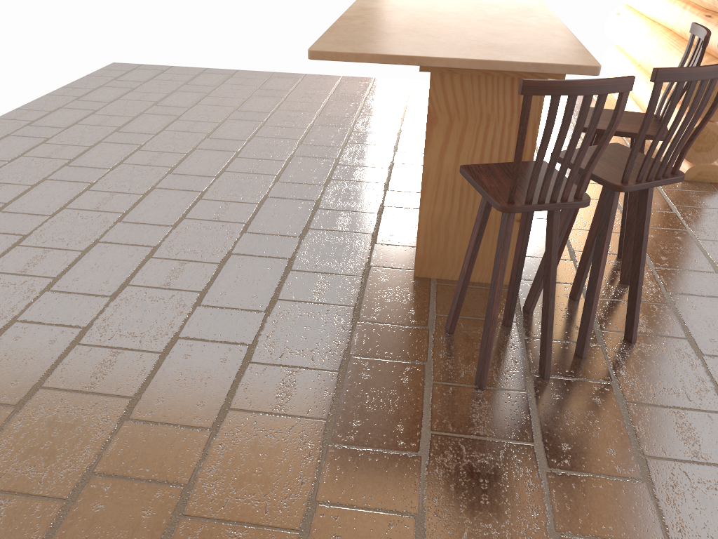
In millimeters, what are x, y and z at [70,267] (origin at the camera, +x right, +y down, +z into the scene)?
(-1606, -14, 3461)

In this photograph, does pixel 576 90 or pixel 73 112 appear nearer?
pixel 576 90

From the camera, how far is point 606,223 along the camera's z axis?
8.68ft

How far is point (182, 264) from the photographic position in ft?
11.5

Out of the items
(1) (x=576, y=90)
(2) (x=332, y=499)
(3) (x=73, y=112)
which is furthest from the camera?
(3) (x=73, y=112)

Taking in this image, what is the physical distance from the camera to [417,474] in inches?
89.5

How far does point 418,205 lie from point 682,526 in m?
2.61

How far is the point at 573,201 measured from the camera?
2.31 metres

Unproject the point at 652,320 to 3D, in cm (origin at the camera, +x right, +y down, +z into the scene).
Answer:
(149, 26, 316)

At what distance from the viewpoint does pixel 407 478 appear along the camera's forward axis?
2.26 meters

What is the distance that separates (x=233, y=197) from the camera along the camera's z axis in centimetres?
431

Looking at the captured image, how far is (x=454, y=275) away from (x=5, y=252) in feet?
8.45

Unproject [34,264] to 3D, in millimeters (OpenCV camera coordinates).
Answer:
(-1814, -25, 3470)

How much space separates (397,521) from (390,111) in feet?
15.5

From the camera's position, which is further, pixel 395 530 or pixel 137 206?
pixel 137 206

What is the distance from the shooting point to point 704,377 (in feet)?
9.16

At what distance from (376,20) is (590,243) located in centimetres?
158

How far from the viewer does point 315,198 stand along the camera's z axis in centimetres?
434

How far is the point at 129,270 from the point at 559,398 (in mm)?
2335

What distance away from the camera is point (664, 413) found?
2583 mm

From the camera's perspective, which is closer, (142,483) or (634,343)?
(142,483)

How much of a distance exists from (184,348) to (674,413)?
84.6 inches

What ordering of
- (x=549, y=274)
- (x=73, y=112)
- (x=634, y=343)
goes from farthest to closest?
1. (x=73, y=112)
2. (x=634, y=343)
3. (x=549, y=274)
